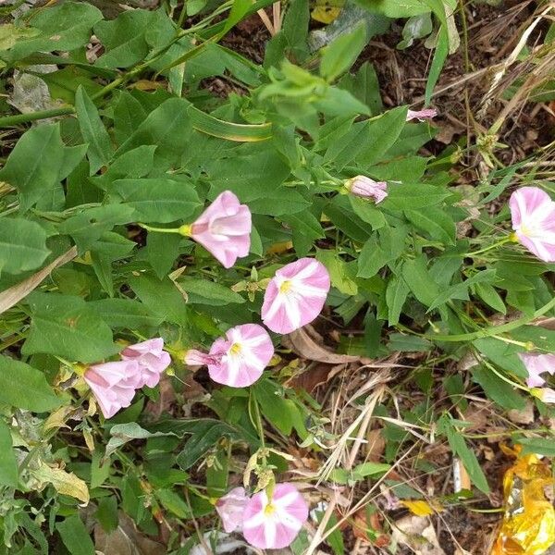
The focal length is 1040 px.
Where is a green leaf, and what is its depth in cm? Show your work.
Position in the image: (67, 329)
Opposite edges: (30, 311), (117, 351)
Size in pixels = sqrt((117 - 30)^2 + (351 - 311)^2) = 96 px
Physical size: about 3.0 cm
Depth = focal length * physical size / size in pixels = 1040 * 3.0 / 96 = 32.5 cm
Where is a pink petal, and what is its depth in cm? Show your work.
Position in the image: (224, 228)
Opposite edges: (225, 191), (226, 267)
Size in pixels = sqrt((226 - 225)^2 + (267 - 191)^2) = 76 px
Physical size: about 2.3 cm
Depth = focal length * physical size / size in pixels = 1040 * 2.3 / 76 = 31.5 cm
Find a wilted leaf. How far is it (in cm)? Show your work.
Position in the image: (62, 481)
Opposite edges: (32, 470), (89, 498)
Size in pixels = sqrt((89 - 32)^2 + (498 - 470)^2) = 64 px
Physical size: about 2.3 cm
Depth = focal length * physical size / size in pixels = 1040 * 2.3 / 64 = 37.4 cm
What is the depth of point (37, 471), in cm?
38.2
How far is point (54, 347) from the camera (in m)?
0.328
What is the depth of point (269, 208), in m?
0.358
